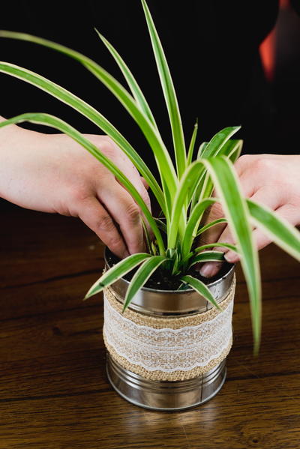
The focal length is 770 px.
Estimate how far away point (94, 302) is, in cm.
79.1
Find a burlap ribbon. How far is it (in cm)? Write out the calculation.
Position in the image: (168, 340)
Edges: (103, 337), (231, 340)
Apparent size = sqrt((231 - 103)^2 + (340 - 337)^2) = 128 px
True size: about 10.5 cm
Depth = focal length * true size / apparent size = 770 * 10.5 / 128 = 63.2 cm
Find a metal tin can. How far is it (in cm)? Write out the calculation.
Position in the image: (167, 309)
Edges: (158, 408), (178, 291)
Apparent size = sqrt((178 - 158)^2 + (408 - 291)^2) = 119 px
True size: about 10.2 cm
Depth = focal length * true size / apparent size = 770 * 10.2 / 119 = 66.0 cm
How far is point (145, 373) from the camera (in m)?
0.643
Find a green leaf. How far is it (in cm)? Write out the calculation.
Position in the image: (238, 232)
Edges: (220, 156), (256, 352)
Apparent size = sqrt((256 - 220)^2 + (352 - 156)^2) = 199 px
True size: about 12.8 cm
Depth = focal length * true size / apparent size = 770 * 12.8 / 199 = 49.5 cm
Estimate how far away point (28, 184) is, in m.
0.701
